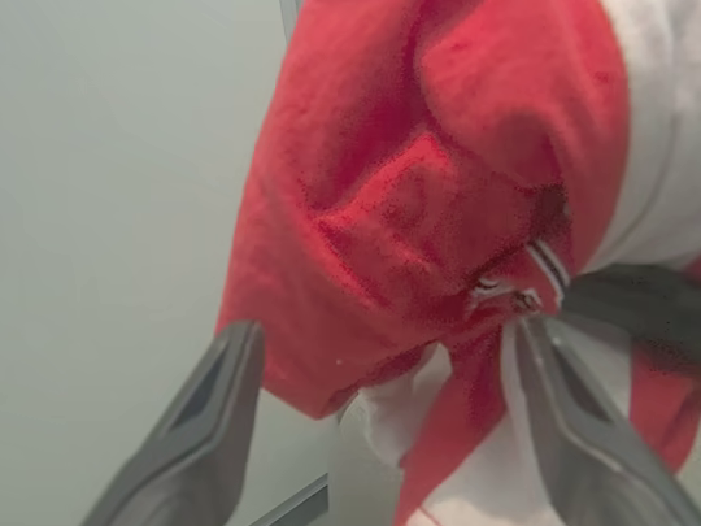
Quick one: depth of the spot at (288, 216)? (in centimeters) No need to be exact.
The spot at (288, 216) sits about 10 cm away.
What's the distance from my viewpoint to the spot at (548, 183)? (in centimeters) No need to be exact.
It's roughly 9 cm from the lens.
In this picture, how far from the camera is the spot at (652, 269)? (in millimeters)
Estimated at 108 mm.
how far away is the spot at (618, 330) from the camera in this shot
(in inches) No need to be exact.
I'd estimate 4 in.
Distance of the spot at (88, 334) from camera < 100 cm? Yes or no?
Yes.
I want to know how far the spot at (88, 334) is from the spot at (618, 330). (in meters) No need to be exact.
roughly 0.63 m
